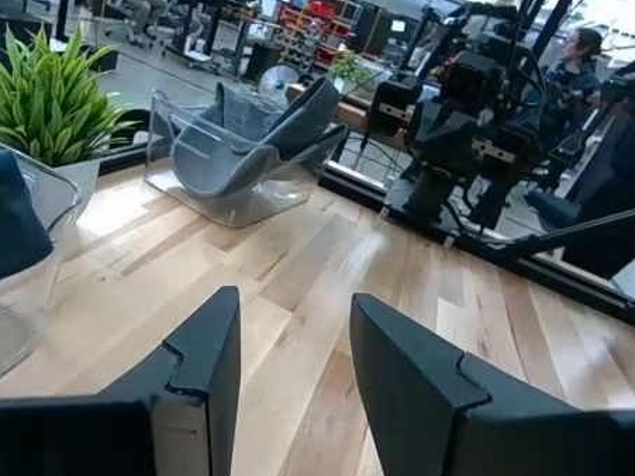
**Question:** Which of pixel (259, 368) or pixel (117, 157) is the shorter distance from the camera?
**Answer:** Pixel (259, 368).

**Question:** Which of pixel (214, 318) or pixel (480, 166) is the shorter distance from the camera?
**Answer:** Pixel (214, 318).

**Question:** Which of pixel (158, 168) or pixel (407, 266) is the shorter distance from the camera?
**Answer:** Pixel (158, 168).

**Question:** Depth estimate for pixel (541, 396), please. I need it in metres.
**Answer:** 0.07 meters.

**Question:** Pixel (214, 318) from pixel (480, 166), distance? I need it in metres.
**Answer:** 0.53 meters.

